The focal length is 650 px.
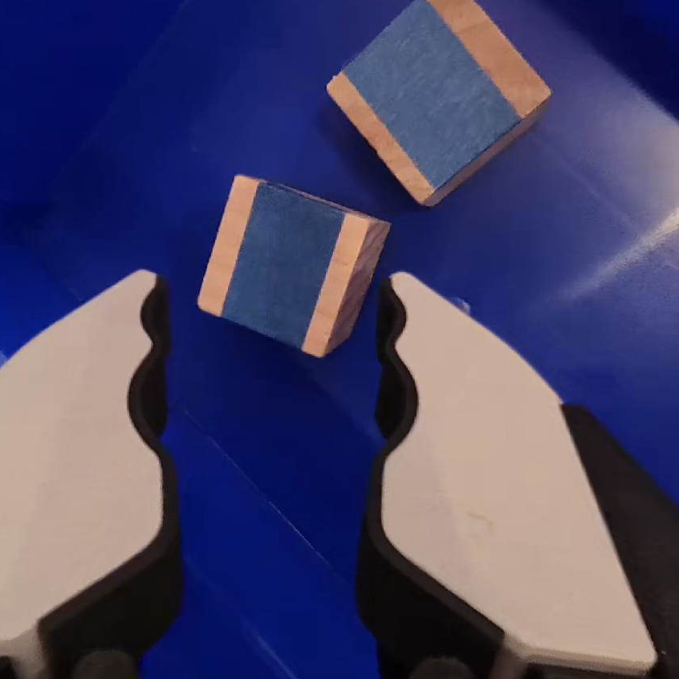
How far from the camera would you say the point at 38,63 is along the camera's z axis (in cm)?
17.4

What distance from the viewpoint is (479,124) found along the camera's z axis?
15.5cm

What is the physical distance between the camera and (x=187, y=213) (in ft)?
0.706

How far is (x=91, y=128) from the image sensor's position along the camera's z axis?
21.5 cm

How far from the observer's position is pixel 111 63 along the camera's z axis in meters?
0.198

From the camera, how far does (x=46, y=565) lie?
2.62 inches

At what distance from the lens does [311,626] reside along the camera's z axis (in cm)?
20.0
